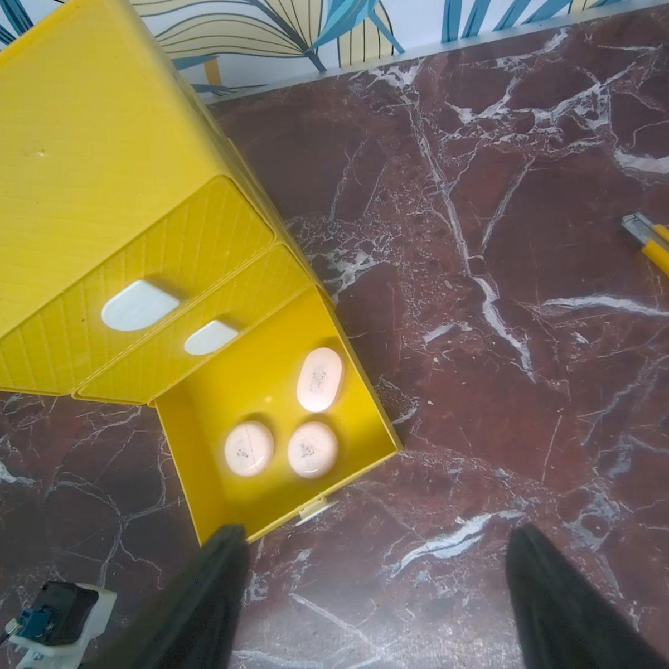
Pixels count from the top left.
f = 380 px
distance camera the bottom drawer @ (x=243, y=386)
A) 60 centimeters
B) 19 centimeters
C) 41 centimeters
D) 28 centimeters
C
teleop check: sideways distance from claw to the bottom drawer @ (x=243, y=386)?
A) 14 centimeters to the left
B) 14 centimeters to the right
A
